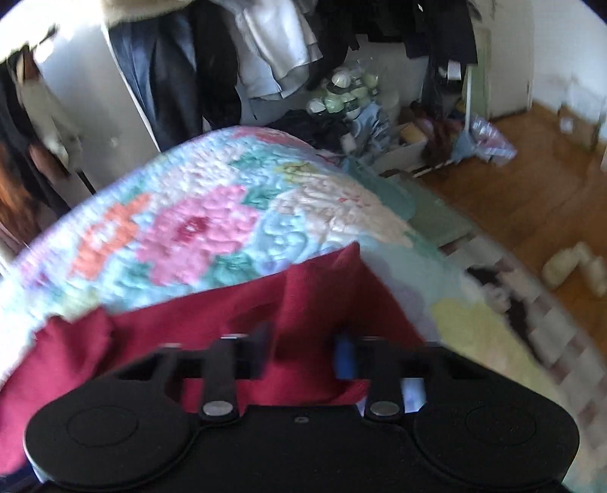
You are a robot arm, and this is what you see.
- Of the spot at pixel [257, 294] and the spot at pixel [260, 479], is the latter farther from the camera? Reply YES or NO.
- NO
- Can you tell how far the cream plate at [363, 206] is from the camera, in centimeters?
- not in frame
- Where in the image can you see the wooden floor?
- [531, 197]
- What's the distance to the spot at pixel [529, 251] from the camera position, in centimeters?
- 81.2 cm
